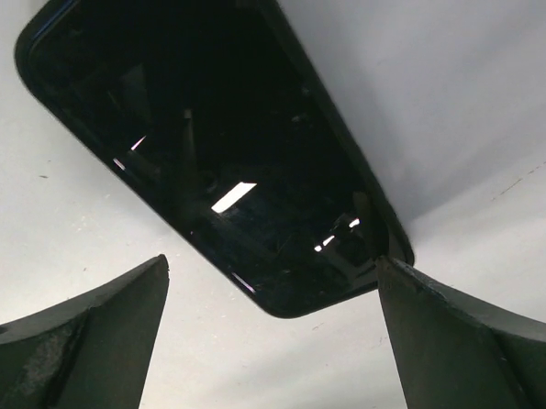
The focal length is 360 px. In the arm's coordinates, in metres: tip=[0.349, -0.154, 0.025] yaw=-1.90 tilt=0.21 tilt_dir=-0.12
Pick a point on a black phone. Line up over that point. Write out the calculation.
Black phone: at (207, 156)
Spot straight below the gripper: (271, 249)
Offset right in the picture ≈ -0.023 m
Offset up in the picture ≈ 0.045 m
Picture right, in the arm's axes = (cos(yaw), sin(yaw)) = (cos(-1.90), sin(-1.90)) = (-0.323, -0.946)
Picture up, in the arm's axes = (-sin(yaw), cos(yaw)) = (0.946, -0.323)
Move = offset right * picture right + offset up * picture up = -0.023 * (-0.323, -0.946) + 0.045 * (0.946, -0.323) = (0.050, 0.007) m
Target = tip + move = (0.349, -0.154) + (0.050, 0.007) = (0.399, -0.147) m
Length of the move = sqrt(0.050^2 + 0.007^2) = 0.050 m
Lined up before moving (within 0.02 m)? 0.050 >= 0.02, so no
